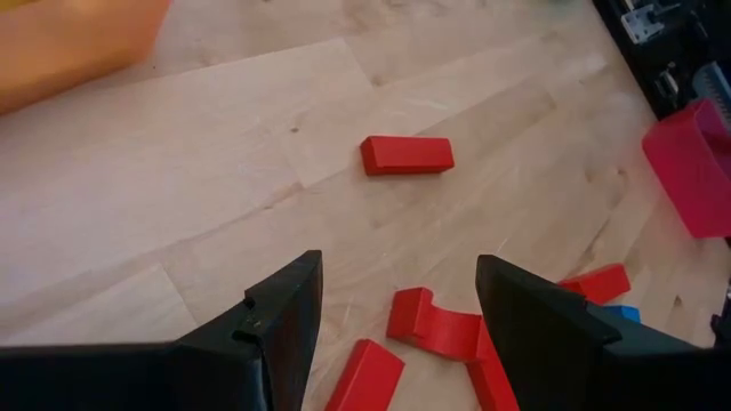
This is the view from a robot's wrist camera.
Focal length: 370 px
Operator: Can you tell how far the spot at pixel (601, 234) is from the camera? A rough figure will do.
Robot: Approximately 0.41 meters
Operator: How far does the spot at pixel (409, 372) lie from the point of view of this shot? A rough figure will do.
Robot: Approximately 0.24 meters
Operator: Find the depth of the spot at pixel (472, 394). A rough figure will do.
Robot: Approximately 0.26 meters
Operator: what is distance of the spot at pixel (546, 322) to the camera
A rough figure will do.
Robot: Approximately 0.07 meters
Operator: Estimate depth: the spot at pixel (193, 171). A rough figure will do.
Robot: Approximately 0.21 meters
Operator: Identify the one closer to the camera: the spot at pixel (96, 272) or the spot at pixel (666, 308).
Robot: The spot at pixel (96, 272)
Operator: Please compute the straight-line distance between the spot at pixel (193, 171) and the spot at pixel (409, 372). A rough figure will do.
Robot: Approximately 0.18 meters
